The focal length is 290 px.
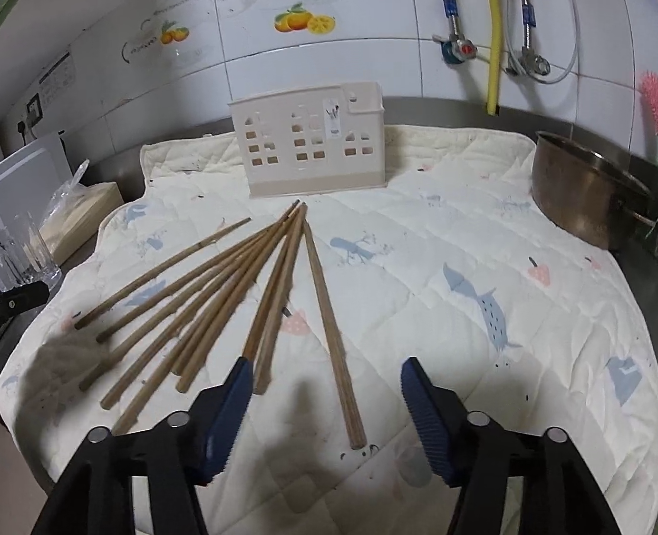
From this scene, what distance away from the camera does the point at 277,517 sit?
0.320 ft

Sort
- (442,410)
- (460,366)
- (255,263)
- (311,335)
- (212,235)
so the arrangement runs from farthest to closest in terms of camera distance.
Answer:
(212,235) > (255,263) > (311,335) > (460,366) > (442,410)

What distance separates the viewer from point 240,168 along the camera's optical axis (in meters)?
0.479

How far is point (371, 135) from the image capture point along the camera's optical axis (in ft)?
1.117

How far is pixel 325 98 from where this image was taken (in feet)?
1.007

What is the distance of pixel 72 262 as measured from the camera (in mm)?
369

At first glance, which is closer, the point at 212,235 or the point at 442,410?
the point at 442,410

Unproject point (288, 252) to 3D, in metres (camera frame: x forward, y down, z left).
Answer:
(0.267, -0.014, 0.037)

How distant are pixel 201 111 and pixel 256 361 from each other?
50.1cm

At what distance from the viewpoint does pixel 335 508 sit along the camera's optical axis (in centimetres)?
10.0

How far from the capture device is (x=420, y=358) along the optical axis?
16.7cm

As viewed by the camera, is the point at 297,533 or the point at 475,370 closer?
the point at 297,533

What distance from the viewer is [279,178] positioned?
0.377m

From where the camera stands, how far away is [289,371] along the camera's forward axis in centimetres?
17.0

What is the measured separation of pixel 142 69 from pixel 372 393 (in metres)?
0.670

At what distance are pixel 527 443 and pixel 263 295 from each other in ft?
0.653

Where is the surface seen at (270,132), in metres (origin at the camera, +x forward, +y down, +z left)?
(0.339, -0.172, 0.073)

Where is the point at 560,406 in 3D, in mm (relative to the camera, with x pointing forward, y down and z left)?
(118, 79, -139)

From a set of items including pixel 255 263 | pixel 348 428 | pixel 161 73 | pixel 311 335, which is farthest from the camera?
pixel 161 73

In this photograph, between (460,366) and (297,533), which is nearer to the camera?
(297,533)

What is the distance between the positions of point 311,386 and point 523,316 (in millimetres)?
159

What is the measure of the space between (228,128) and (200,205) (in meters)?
0.162

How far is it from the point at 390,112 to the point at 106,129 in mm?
620
